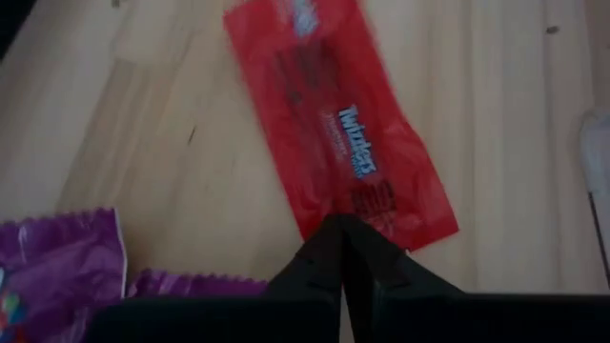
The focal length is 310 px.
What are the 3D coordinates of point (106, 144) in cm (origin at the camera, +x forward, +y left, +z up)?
(11.1, 7.3, 1.1)

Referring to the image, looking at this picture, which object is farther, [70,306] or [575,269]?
[575,269]

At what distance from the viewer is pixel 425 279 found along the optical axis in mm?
62

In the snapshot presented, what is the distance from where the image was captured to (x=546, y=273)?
11.6 centimetres

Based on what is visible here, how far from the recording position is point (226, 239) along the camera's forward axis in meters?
0.106

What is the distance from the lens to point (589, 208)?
0.126 m

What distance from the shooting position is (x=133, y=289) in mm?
92

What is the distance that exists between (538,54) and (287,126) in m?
0.128

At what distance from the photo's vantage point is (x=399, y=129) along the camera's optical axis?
0.378 feet

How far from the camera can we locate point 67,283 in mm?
87

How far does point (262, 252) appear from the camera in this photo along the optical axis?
0.106 meters

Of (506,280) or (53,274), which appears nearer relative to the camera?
(53,274)

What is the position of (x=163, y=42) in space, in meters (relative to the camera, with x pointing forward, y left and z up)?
(0.125, 0.059, 0.054)

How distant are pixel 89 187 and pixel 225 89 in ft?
0.197

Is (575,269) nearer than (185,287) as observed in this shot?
No

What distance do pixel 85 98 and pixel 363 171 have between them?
0.352ft

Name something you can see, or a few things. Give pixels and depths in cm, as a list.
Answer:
- shiny red candy packet (333,143): 11.2 cm

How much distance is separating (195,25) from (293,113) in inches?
2.35
